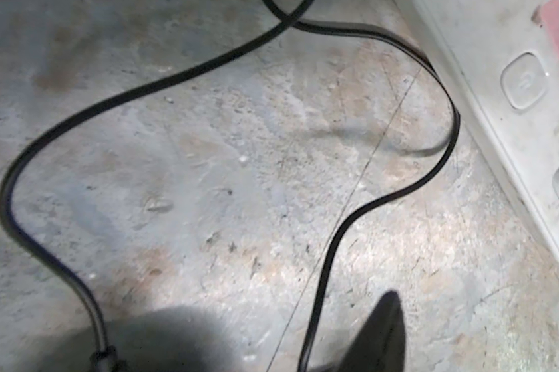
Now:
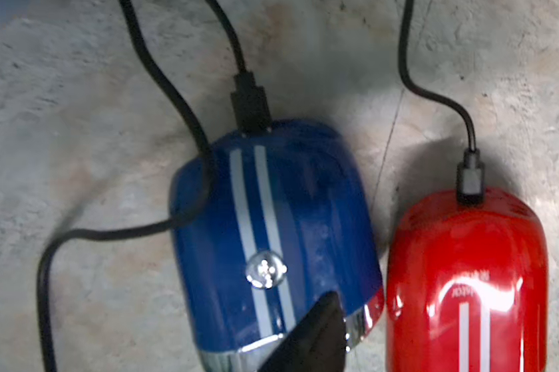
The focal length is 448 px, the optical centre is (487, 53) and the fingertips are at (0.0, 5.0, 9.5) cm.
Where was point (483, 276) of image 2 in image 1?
out of view
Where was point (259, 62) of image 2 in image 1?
[121, 312]
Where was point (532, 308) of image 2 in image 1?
out of view
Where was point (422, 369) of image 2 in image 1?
out of view
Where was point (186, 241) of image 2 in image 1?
out of view
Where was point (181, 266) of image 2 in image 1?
out of view
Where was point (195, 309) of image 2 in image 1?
out of view
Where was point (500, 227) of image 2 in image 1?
out of view
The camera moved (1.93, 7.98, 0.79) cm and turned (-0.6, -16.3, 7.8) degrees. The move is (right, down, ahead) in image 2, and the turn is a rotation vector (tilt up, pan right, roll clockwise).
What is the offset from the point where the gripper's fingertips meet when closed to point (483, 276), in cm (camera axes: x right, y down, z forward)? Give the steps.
Same point in image 1: out of view, so can't triangulate
Estimated depth: about 14.1 cm
Right of the camera: about -0.1 cm
Down from the camera: about 6.6 cm
From the fingertips = (right, down, depth) - fingertips = (-0.1, 6.6, 14.1) - (0.0, 5.0, 9.5) = (-0.1, 1.6, 4.6) cm
Between the fingers? no
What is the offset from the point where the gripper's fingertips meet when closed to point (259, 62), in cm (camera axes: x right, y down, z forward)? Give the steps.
Same point in image 1: (121, 312)
Lens distortion: small
With the camera's turn undone = (121, 312) rotated by (0.6, 16.3, -7.8) degrees = (328, 300)
Parallax in y = 300 - 62 = 238 px
Pixels from centre = 300 - 53 = 247 px
Depth = (focal length * move down - pixels from centre * move ahead) / parallax = (448 * 7.98 - 247 * 0.79) / 238 = (3575.04 - 195.13) / 238 = 3379.91 / 238 = 14.2 cm
Right of the camera = (x - centre x) * depth / focal length = (259 - 487) * 14.2 / 448 = -7.2 cm
Down from the camera = (y - centre y) * depth / focal length = (62 - 53) * 14.2 / 448 = 0.3 cm
From the fingertips = (right, down, depth) - fingertips = (-7.2, 0.3, 14.2) - (0.0, 5.0, 9.5) = (-7.2, -4.7, 4.7) cm
Between the fingers? no
